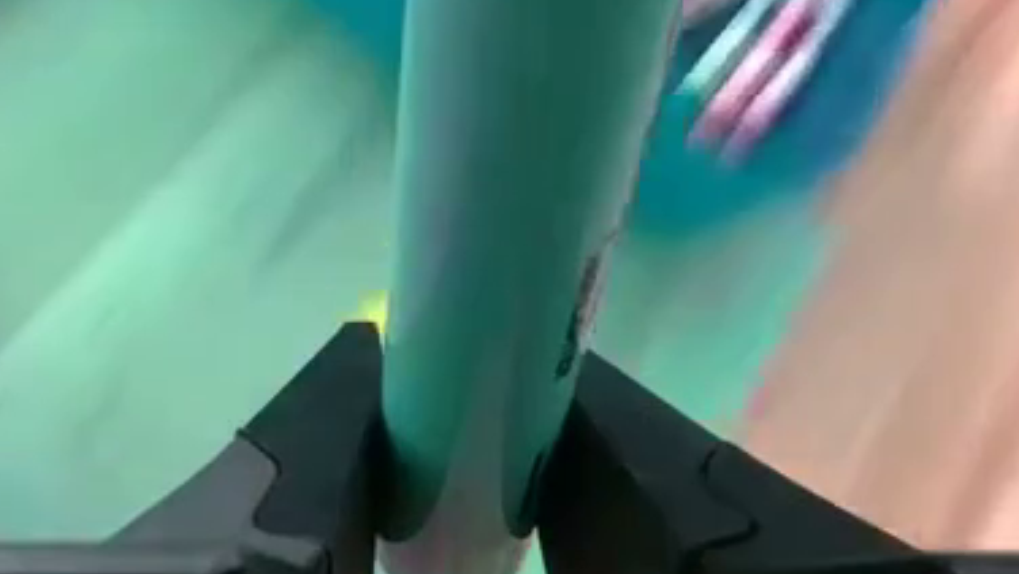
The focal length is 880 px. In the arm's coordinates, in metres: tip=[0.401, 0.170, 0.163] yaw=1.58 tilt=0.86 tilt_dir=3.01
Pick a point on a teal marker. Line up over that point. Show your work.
Teal marker: at (556, 50)
Spot straight below the gripper: (466, 374)
Error right in the image ≈ -0.008 m, ignoring height (the point only appears right of the landing spot because of the viewpoint)
Error up in the image ≈ 0.000 m
Image right, in the arm's axes = (cos(yaw), sin(yaw)) = (cos(1.58), sin(1.58)) = (-0.009, 1.000)
Image up, in the arm's axes = (-sin(yaw), cos(yaw)) = (-1.000, -0.009)
Move = error right × image right + error up × image up = -0.008 × (-0.009, 1.000) + 0.000 × (-1.000, -0.009) = (0.000, -0.008) m
Goal = tip + move = (0.401, 0.170) + (0.000, -0.008) = (0.401, 0.162) m
Distance to move = √(0.000² + (-0.008)²) = 0.008 m
Lined up before moving (within 0.02 m)? 0.008 < 0.02, so yes
